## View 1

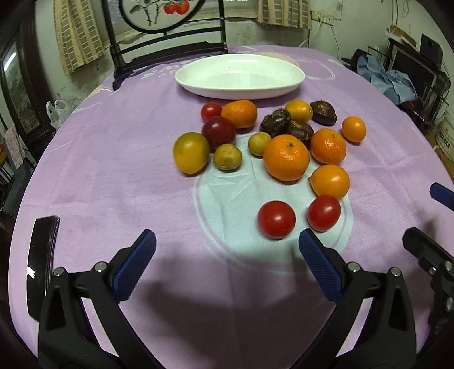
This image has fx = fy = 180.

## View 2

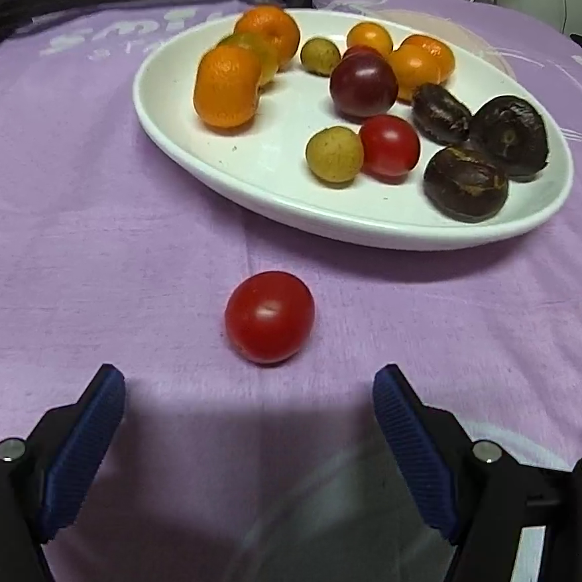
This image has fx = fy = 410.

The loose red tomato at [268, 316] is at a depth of 124 mm.
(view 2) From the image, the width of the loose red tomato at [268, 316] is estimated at 28 mm.
